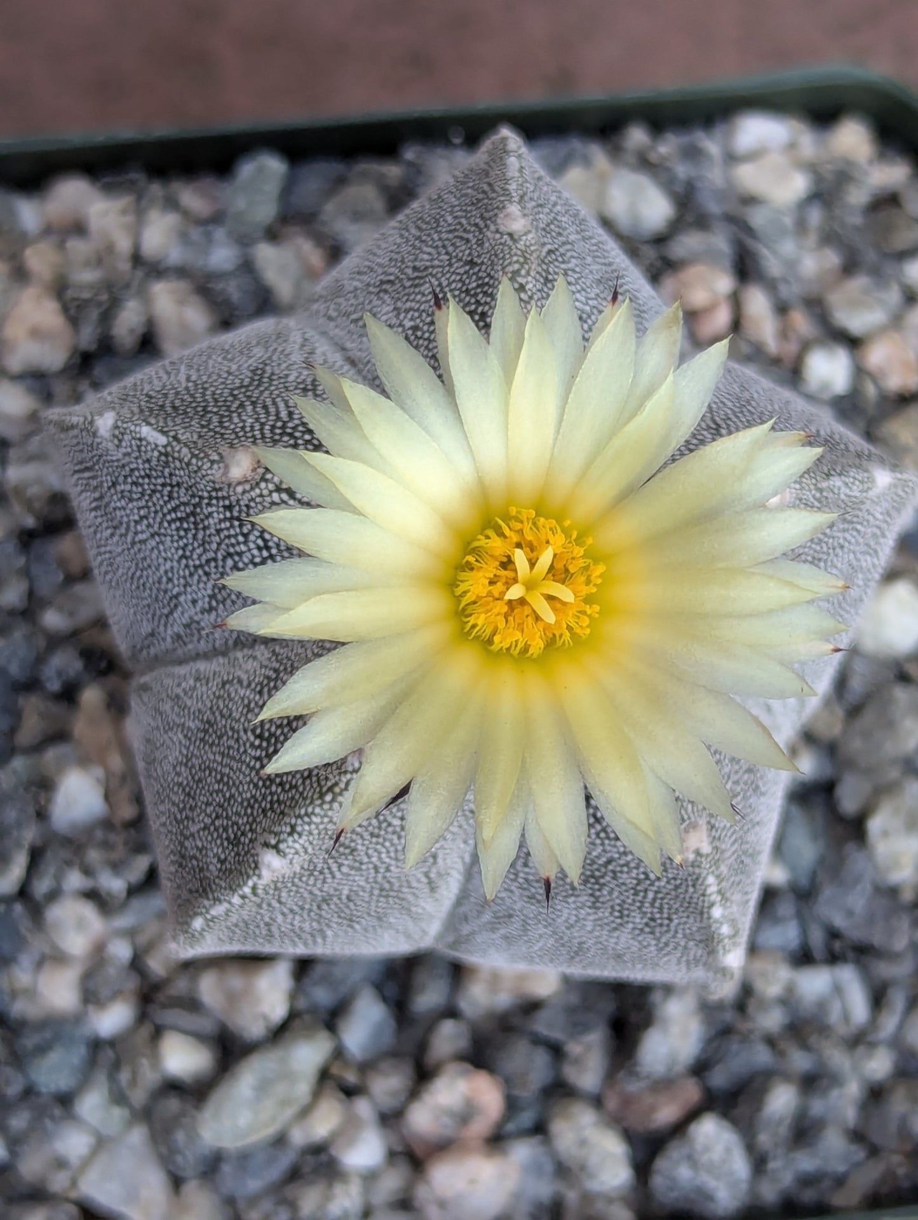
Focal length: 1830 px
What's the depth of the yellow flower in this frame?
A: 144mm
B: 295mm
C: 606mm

A

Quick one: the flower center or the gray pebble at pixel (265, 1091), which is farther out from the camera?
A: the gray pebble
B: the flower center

A

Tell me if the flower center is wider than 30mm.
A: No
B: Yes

A

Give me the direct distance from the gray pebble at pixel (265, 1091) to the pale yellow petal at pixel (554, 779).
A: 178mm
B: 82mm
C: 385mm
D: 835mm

B

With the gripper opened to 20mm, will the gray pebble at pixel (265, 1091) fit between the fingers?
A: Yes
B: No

A

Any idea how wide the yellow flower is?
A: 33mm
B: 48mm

B

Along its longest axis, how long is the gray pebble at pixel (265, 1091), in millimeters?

18mm

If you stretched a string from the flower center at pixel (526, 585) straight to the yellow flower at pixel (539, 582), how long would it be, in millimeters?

1mm

